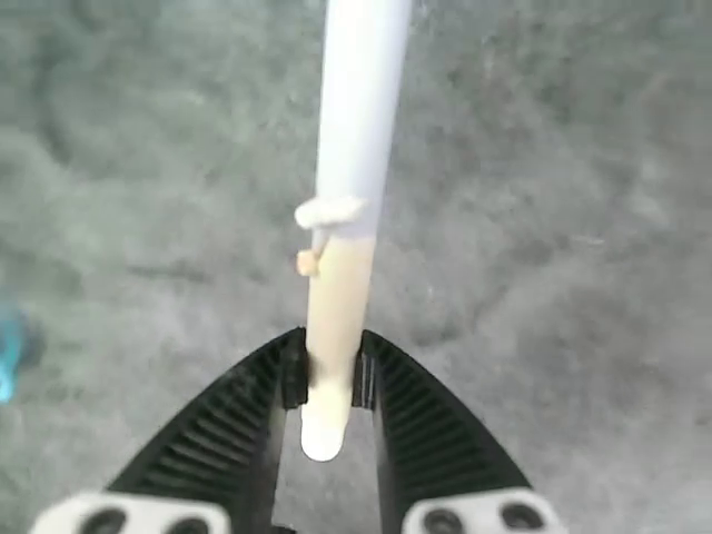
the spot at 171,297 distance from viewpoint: 20.1 centimetres.
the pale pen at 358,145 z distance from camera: 9.9 centimetres.
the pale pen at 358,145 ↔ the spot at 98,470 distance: 23.0 centimetres.
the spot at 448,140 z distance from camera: 16.8 centimetres.
